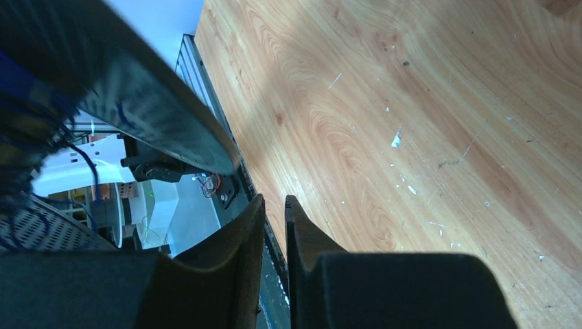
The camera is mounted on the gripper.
Prompt: Distance between the spot at pixel [552, 116] and the spot at pixel [340, 20] please
1. 0.78 metres 2. 0.39 metres 3. 0.19 metres 4. 1.56 metres
Response: 3. 0.19 metres

Prompt: Under 0.42 metres from the camera, the spot at pixel [505, 149]?
1. Yes 2. No
Response: 1. Yes

Prompt: closest to cam between the spot at pixel [340, 20] and the spot at pixel [488, 108]?
1. the spot at pixel [340, 20] 2. the spot at pixel [488, 108]
Response: 2. the spot at pixel [488, 108]

Prompt: Tell me how far it is between the spot at pixel [505, 149] and the spot at pixel [488, 108].
Response: 0.03 metres

Prompt: The spot at pixel [486, 201] is how far from the camera?
1. 0.13 metres 2. 0.30 metres 3. 0.20 metres 4. 0.08 metres
Response: 3. 0.20 metres

Prompt: Taking depth into account, what's the distance between the spot at pixel [486, 201] and the spot at pixel [288, 158]?
1. 0.22 metres 2. 0.03 metres 3. 0.11 metres 4. 0.06 metres
Response: 1. 0.22 metres

Prompt: how far away is the spot at pixel [493, 226] from the camera in this shot
1. 0.30 metres 2. 0.12 metres 3. 0.19 metres
Response: 3. 0.19 metres

